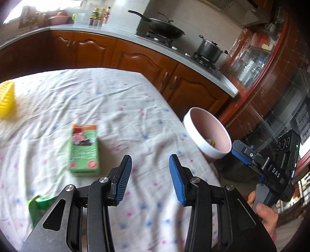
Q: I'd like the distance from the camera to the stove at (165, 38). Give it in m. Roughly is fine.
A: Close to 0.77 m.
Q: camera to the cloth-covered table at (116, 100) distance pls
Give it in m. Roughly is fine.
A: Roughly 0.31 m from the viewpoint.
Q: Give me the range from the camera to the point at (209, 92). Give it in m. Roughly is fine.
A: The point at (209, 92) sits about 0.75 m away.
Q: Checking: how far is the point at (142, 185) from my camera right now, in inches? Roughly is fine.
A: It's roughly 7 in from the lens.
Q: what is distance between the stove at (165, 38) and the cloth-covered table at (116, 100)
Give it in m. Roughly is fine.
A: Close to 0.83 m.
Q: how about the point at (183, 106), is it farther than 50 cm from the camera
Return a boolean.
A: true
